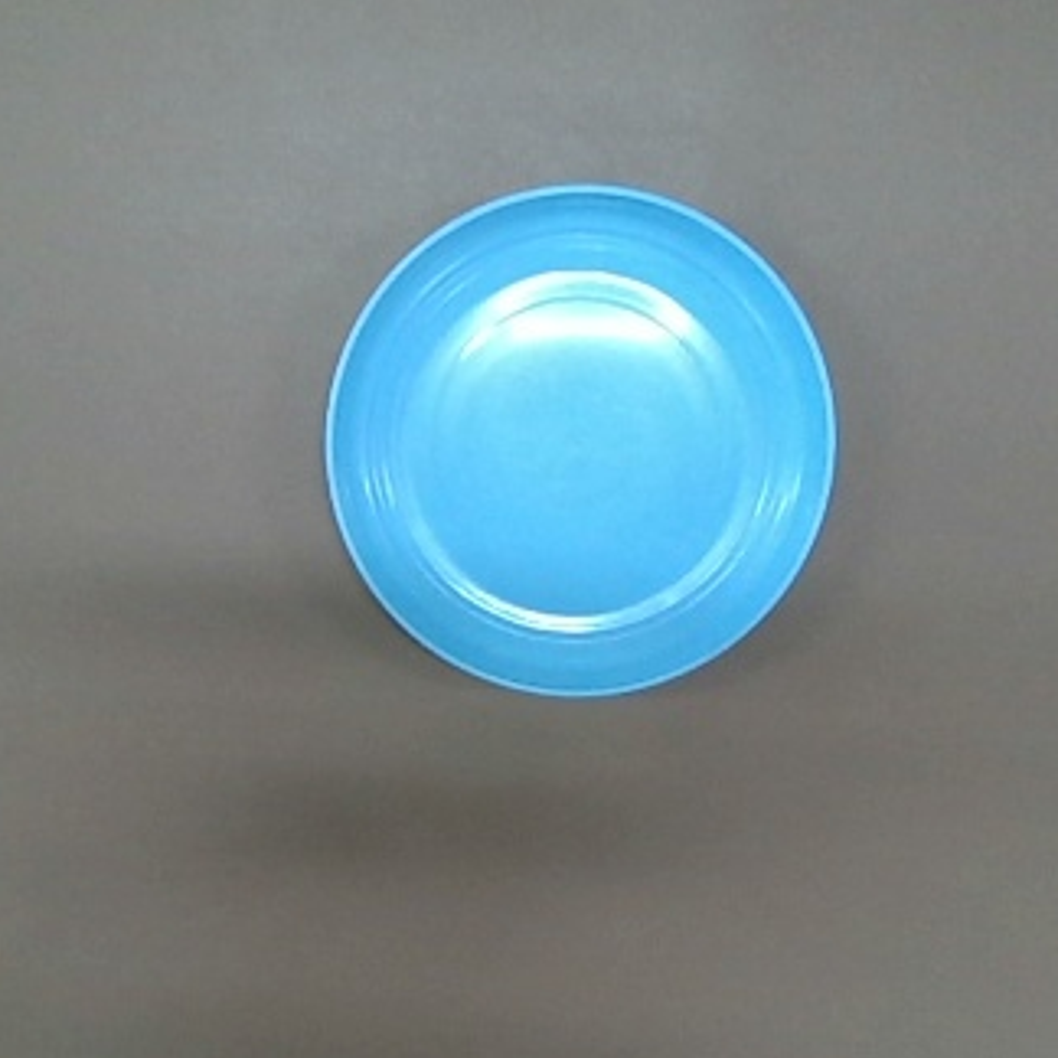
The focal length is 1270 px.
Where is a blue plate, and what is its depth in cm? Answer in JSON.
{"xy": [586, 426], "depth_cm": 50.9}
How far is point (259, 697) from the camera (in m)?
0.539
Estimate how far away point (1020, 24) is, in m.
0.481
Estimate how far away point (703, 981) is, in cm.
56.7
